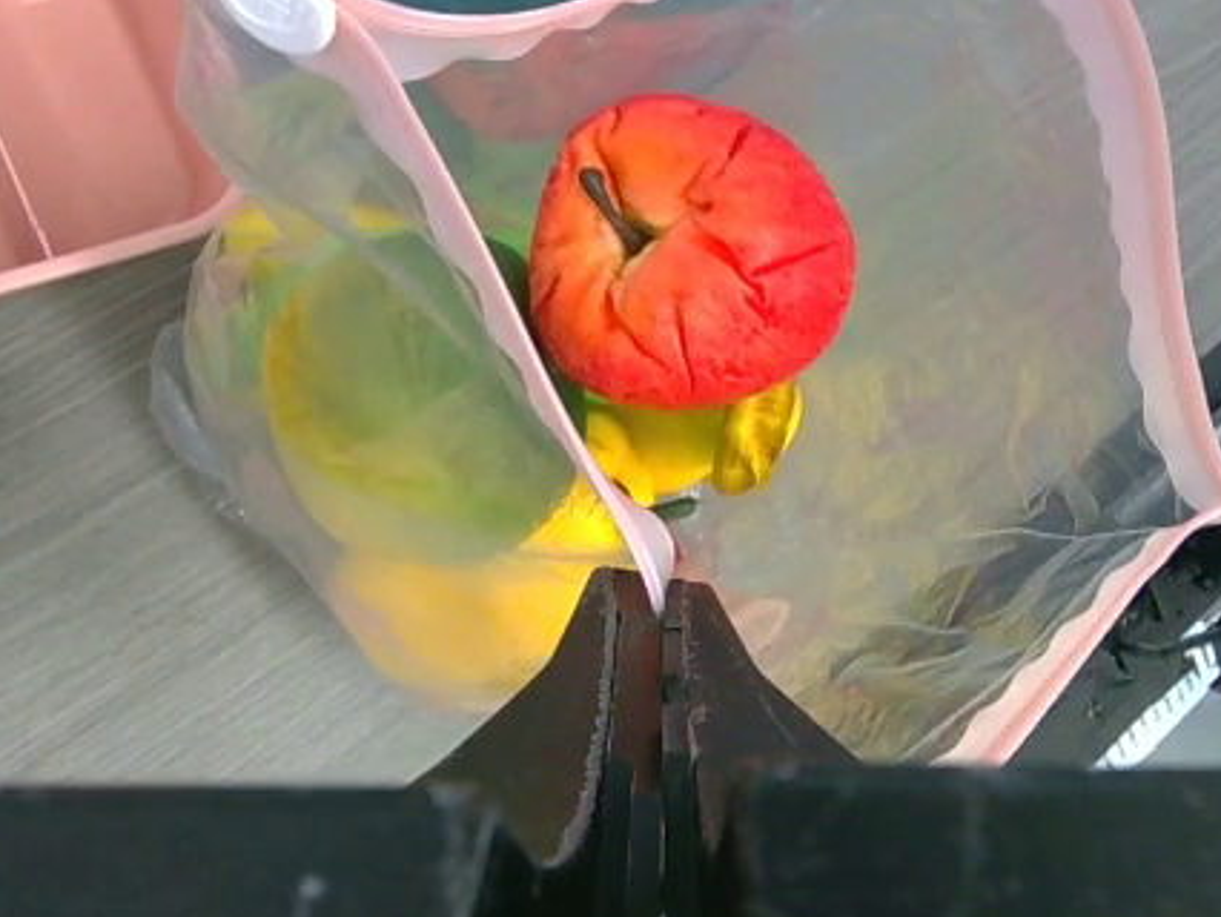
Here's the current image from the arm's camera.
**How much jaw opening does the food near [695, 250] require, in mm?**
63 mm.

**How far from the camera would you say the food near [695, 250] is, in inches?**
8.2 in.

